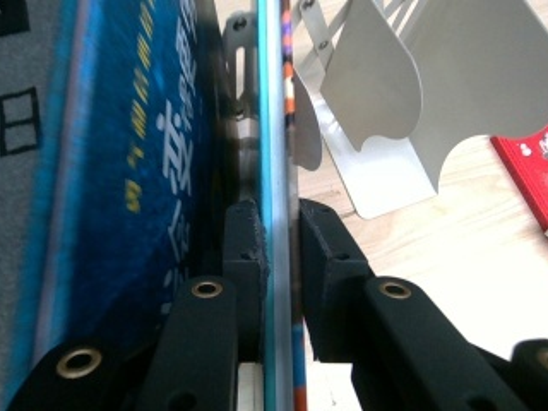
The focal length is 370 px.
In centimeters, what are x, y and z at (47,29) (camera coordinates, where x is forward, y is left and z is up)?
(112.1, 72.1, 55.9)

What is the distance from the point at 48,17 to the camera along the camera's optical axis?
1134 mm

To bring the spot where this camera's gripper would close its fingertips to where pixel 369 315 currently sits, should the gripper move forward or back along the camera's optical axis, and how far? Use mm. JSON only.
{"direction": "back", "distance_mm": 44}

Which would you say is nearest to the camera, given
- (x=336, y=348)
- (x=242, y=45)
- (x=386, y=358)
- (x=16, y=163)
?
(x=386, y=358)

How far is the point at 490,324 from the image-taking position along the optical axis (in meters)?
0.355

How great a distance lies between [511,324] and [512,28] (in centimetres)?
25.5

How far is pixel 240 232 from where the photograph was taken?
0.090 meters

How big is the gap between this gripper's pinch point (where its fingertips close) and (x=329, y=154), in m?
0.286

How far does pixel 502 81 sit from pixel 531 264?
0.197 metres

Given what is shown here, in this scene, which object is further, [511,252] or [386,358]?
[511,252]

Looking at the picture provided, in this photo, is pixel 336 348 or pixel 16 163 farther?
pixel 16 163

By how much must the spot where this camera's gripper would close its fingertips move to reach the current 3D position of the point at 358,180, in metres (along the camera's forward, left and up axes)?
(0.267, -0.084, 0.032)

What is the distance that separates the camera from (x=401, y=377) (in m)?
0.056

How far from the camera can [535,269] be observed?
373 millimetres

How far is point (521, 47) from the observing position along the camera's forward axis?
248 mm

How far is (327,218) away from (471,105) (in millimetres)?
263

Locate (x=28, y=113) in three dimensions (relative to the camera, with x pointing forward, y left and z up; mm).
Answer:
(1035, 723, 270)

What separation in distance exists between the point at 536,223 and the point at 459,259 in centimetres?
9.1

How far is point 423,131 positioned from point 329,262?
1.091ft

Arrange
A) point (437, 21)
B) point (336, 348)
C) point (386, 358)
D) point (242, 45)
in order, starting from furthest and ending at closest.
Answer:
point (437, 21) > point (242, 45) > point (336, 348) > point (386, 358)

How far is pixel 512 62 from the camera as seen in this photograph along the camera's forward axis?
0.258 meters

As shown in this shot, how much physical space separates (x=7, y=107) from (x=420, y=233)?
3.887ft

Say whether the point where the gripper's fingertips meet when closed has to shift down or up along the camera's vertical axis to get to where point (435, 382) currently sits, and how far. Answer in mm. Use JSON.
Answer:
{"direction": "down", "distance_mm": 16}

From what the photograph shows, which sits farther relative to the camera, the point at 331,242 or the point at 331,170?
the point at 331,170

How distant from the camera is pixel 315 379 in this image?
32.7 cm

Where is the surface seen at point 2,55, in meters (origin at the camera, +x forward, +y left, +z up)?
(1.081, 0.841, 0.465)

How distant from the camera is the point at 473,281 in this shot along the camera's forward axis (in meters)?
0.364
